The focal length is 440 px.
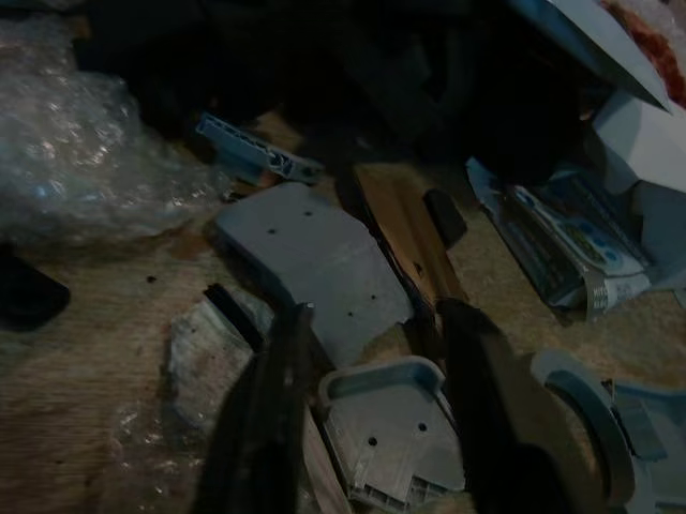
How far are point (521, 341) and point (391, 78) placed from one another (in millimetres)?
134

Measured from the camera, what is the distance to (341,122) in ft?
0.795

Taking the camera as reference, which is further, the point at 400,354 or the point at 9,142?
the point at 400,354

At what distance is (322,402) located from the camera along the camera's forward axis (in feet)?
0.463

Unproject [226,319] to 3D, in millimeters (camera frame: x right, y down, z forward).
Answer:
(-40, 23, 150)

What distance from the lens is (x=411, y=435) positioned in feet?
0.489

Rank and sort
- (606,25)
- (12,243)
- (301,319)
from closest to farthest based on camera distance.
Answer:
(301,319) < (12,243) < (606,25)

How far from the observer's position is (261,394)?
0.078 metres

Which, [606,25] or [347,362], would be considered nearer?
[347,362]

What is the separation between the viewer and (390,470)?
0.141 metres

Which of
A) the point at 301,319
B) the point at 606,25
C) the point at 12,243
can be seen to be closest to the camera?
the point at 301,319

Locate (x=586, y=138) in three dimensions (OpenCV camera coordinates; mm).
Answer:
(137, -64, 245)

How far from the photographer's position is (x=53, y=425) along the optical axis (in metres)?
0.120

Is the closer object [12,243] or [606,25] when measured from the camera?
[12,243]

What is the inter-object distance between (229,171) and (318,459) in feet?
0.401

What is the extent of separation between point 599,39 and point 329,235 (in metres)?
0.151

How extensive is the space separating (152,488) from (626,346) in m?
0.214

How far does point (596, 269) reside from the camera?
21.7 centimetres

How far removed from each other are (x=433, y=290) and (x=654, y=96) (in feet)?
0.436

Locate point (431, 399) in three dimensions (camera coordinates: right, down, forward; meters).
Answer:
(0.032, 0.054, 0.159)

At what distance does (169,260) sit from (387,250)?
8.9cm

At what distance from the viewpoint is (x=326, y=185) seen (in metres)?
0.216

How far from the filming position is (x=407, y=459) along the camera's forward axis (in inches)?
5.70
